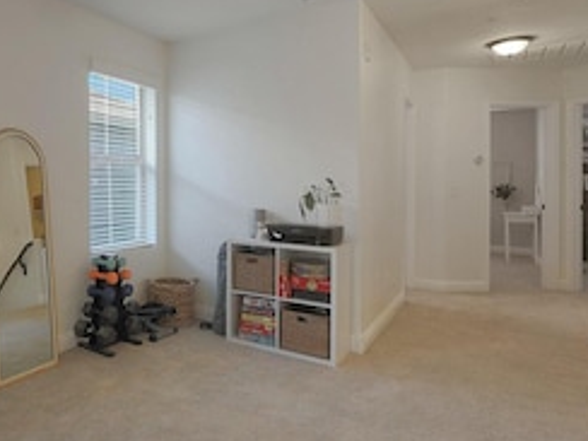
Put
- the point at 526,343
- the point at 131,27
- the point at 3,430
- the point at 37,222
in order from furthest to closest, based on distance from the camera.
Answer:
the point at 526,343 → the point at 131,27 → the point at 37,222 → the point at 3,430

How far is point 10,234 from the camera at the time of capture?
2.87 meters

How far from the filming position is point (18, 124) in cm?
289

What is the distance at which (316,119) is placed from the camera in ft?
13.3

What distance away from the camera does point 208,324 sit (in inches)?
173

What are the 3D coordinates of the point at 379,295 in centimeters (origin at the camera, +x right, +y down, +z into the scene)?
(53, 59, 478)

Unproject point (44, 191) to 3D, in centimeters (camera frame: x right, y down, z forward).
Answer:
(-167, -19, 312)

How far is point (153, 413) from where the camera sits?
2689 millimetres

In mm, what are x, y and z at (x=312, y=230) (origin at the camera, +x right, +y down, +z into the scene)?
(24, 57, 3857)

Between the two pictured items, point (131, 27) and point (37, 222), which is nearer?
point (37, 222)

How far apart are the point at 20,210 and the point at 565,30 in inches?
182

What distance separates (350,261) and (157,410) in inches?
71.7

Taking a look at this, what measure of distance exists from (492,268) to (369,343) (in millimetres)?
4180

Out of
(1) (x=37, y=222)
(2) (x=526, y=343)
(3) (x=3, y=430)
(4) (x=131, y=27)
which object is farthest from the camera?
(2) (x=526, y=343)

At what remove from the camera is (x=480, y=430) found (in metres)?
3.09

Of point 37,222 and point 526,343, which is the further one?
point 526,343

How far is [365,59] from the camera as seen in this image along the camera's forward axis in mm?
4096

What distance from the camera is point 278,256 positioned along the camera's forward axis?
156 inches

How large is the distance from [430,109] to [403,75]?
94cm

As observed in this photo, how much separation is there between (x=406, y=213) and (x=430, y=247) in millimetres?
550

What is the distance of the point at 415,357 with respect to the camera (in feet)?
13.6

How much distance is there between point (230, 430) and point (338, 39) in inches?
107
